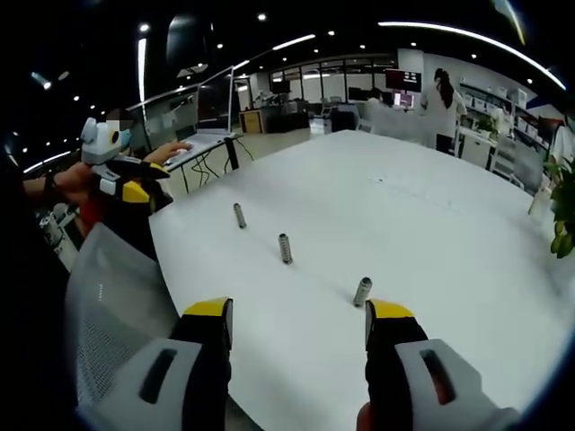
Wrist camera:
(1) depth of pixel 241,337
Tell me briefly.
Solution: About 8.4 in.
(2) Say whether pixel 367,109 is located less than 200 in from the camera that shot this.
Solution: yes
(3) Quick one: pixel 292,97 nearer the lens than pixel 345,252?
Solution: no
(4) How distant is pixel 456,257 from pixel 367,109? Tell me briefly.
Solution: My estimate is 100.7 in.
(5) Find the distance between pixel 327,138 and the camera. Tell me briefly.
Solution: It's about 37.6 in away.
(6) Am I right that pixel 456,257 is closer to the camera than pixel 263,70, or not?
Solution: yes
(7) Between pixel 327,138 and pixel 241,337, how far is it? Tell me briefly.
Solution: 38.7 in or so.
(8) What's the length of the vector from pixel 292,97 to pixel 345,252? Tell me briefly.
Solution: ~248.5 in
